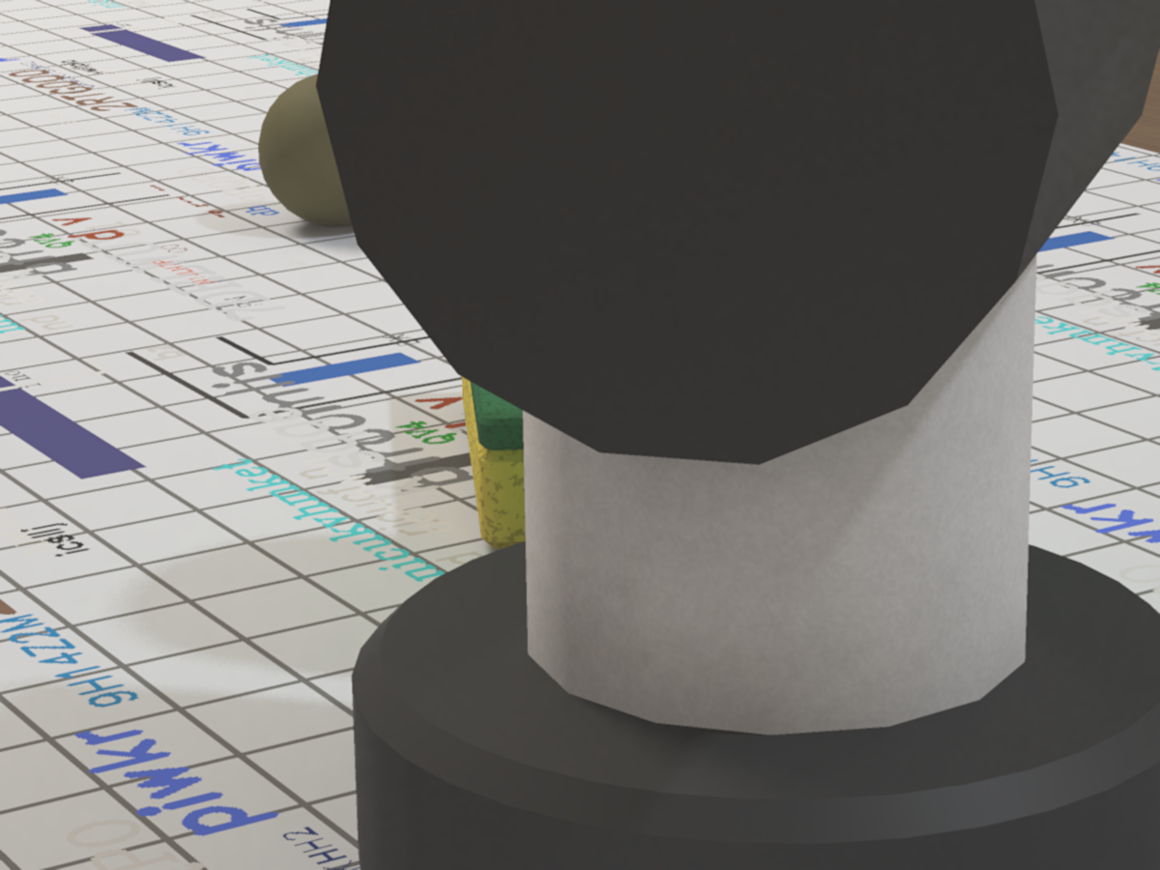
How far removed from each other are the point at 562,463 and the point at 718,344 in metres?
0.042

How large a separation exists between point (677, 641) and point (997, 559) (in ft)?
0.144

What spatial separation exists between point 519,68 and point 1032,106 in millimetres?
61

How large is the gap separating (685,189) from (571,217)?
0.015 metres

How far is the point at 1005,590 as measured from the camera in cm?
41.3

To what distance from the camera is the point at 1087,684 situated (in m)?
0.415

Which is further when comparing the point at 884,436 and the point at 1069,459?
the point at 1069,459

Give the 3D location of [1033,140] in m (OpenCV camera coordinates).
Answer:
(0.051, -0.033, 0.352)

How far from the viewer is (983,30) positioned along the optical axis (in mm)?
350

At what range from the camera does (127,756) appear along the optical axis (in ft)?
1.592

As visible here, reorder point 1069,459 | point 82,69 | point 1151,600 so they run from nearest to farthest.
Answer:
point 1151,600
point 1069,459
point 82,69

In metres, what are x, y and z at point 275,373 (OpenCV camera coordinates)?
(-0.067, -0.013, 0.687)

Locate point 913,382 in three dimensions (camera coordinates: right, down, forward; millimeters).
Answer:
(39, -6, 365)

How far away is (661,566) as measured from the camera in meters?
0.398

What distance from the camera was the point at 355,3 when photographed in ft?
1.223

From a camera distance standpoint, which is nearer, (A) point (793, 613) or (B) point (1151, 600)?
(A) point (793, 613)

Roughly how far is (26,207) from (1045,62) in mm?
533

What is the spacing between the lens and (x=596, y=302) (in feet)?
1.228

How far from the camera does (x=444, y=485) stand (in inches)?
24.02

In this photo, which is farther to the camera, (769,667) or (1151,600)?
(1151,600)

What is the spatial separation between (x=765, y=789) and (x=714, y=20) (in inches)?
3.71

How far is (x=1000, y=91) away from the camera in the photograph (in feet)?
1.153

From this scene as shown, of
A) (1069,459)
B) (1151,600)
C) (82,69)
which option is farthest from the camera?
(82,69)
